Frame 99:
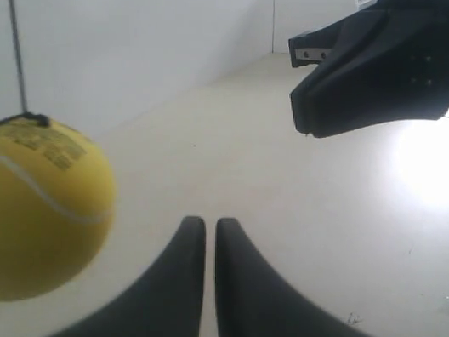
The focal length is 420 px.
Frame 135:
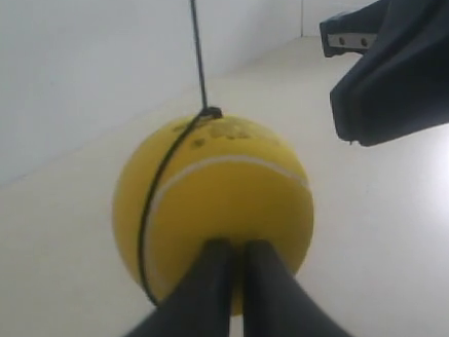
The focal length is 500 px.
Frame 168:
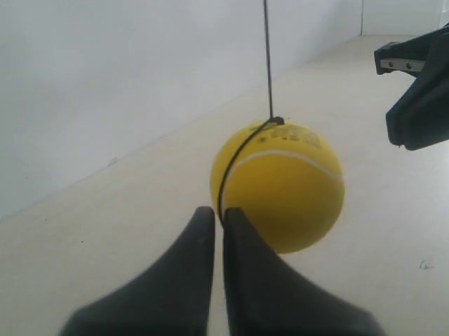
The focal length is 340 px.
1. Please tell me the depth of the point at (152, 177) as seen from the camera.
Close to 56.1 cm.
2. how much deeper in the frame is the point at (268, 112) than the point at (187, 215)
The gap is 25.5 cm.
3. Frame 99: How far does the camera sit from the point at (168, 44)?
That's 80.4 cm.
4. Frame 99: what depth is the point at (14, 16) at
Approximately 53.1 cm.
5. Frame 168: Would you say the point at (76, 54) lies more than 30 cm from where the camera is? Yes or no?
yes
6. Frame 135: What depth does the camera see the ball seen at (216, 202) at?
The ball seen at (216, 202) sits about 12.6 cm away.
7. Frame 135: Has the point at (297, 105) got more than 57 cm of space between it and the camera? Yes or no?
yes
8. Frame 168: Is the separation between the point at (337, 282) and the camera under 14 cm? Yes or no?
no
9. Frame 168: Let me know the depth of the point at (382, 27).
108.1 cm or so.
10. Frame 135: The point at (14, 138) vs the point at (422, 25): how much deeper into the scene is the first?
My estimate is 43.8 cm.
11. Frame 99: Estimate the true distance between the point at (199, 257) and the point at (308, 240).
Best guess: 36.6 cm.
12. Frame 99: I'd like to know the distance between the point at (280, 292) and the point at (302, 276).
My estimate is 33.5 cm.
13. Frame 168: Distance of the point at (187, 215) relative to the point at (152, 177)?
12.7 cm or so.
